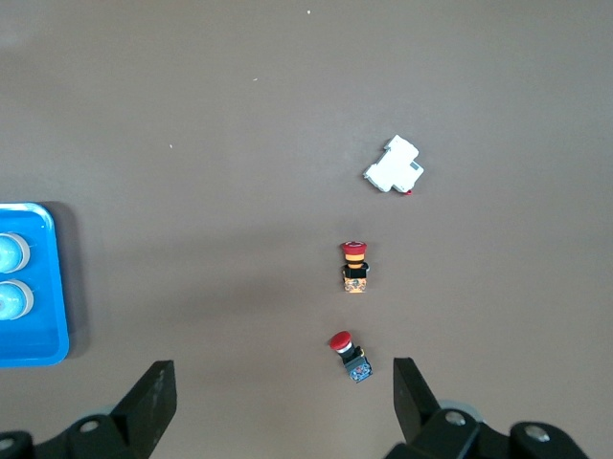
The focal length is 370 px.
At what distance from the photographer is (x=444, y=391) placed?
629mm

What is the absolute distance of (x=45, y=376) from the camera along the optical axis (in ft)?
2.060

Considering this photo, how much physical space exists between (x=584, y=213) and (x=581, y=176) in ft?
0.198

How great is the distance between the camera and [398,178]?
551mm

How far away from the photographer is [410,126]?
1.883ft

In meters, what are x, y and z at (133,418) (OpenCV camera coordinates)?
(-0.055, 0.059, 0.115)

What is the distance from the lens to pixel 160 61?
56.3 cm

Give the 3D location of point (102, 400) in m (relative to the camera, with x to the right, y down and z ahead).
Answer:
(-0.355, 0.292, 0.633)

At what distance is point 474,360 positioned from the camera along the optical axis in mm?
622

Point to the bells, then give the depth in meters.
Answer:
(9, 254), 0.564 meters

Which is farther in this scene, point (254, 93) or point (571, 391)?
point (571, 391)

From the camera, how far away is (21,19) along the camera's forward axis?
55.6cm

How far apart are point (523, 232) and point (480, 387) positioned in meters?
0.273

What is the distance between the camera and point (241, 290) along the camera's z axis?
0.608m

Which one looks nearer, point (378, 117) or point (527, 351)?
point (378, 117)

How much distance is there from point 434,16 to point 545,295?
0.479 meters

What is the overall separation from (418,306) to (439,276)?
6.0cm

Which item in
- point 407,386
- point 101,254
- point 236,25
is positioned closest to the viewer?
point 407,386
